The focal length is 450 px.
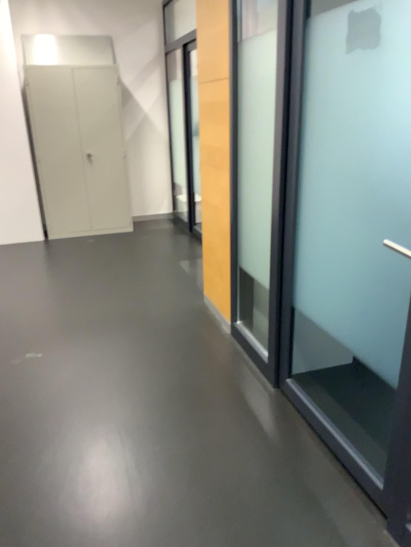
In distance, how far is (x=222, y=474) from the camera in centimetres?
184

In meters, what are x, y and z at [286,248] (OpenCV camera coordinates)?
(0.37, -0.09, 2.05)

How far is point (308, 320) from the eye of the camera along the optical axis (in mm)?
2439

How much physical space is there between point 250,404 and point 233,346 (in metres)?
0.62

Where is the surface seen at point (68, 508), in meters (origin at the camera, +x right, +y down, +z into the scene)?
(-0.51, 0.91, 1.70)

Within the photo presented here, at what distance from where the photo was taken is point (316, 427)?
202 cm

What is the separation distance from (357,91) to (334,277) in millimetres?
694

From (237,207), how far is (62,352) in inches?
55.6

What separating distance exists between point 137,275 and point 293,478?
8.40 ft

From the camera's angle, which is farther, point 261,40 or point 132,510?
point 261,40

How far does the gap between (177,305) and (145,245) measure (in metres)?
1.64

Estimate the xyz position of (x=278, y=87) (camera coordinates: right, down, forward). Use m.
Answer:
(0.31, -0.75, 1.88)

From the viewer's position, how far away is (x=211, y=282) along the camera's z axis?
10.6ft

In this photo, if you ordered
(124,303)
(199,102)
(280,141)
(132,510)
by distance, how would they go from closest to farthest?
(132,510) → (280,141) → (199,102) → (124,303)

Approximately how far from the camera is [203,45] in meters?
2.83

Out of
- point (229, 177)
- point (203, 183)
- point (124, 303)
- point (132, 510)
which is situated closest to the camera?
point (132, 510)

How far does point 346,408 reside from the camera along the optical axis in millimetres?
2258

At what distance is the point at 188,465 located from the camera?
6.21ft

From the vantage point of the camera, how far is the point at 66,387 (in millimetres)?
2461

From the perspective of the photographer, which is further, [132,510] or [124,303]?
[124,303]

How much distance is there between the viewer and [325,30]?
7.17ft

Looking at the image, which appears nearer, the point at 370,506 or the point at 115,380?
the point at 370,506

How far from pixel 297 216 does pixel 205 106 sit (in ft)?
4.13
